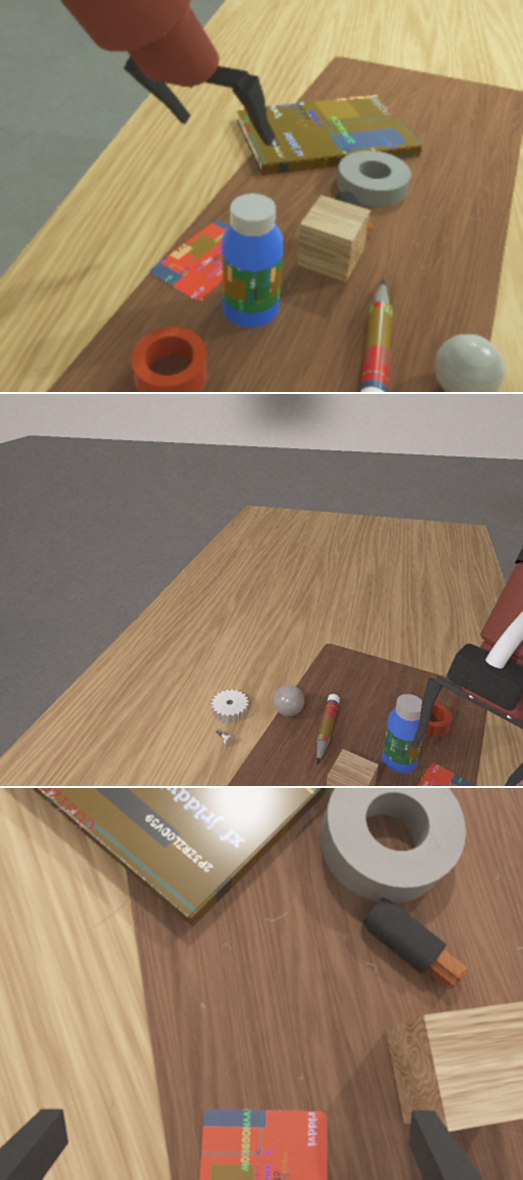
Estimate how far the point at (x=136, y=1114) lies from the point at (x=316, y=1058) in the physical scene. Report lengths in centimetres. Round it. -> 8 centimetres
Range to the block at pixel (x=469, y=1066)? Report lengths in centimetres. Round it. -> 17 centimetres
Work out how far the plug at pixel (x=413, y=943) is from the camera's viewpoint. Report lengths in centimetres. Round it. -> 21 centimetres
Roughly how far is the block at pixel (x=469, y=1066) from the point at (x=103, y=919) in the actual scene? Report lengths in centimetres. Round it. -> 17 centimetres
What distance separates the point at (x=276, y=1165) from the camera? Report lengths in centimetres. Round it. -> 20 centimetres
